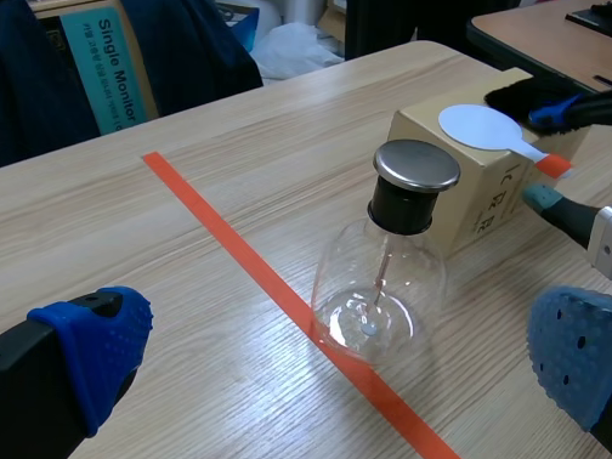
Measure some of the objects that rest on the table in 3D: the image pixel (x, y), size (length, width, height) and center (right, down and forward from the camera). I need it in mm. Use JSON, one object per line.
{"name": "glass carafe", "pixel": [379, 288], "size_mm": [84, 58, 153], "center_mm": [51, 27, 319]}

